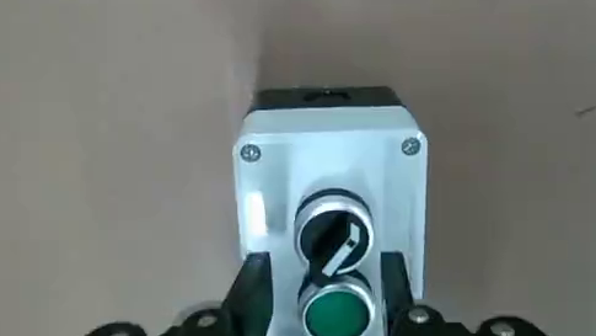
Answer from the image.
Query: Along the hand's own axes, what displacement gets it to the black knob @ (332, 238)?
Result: Looks like 0.001m right, 0.008m up and 0.007m forward.
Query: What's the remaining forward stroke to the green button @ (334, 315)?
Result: Close to 0.016m.
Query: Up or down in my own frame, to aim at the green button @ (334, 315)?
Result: Down, as the camera sees it.
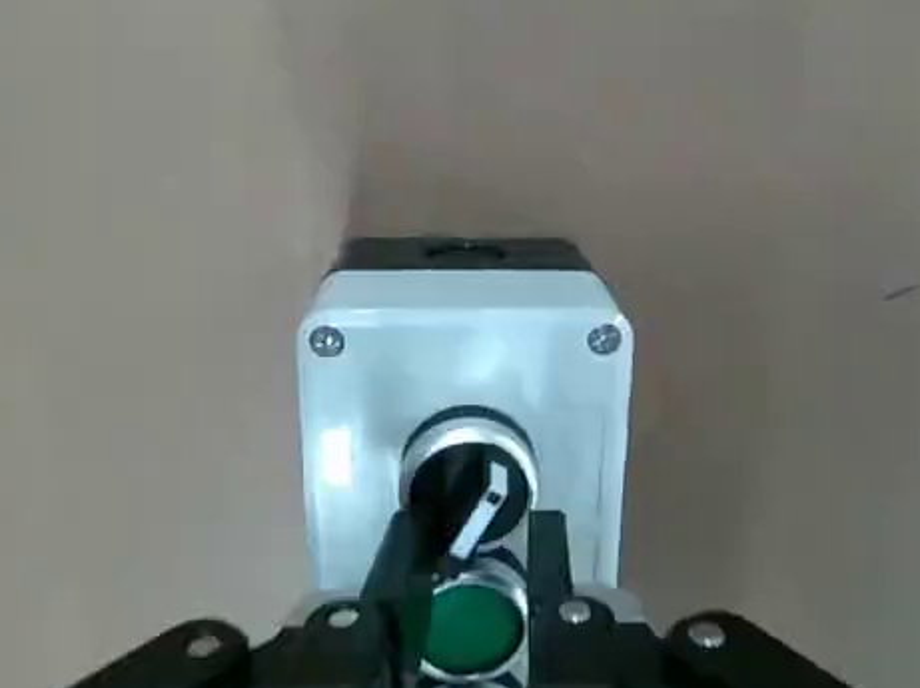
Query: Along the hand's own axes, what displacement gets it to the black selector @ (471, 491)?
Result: Looks like 0.003m left, 0.012m up and 0.003m back.
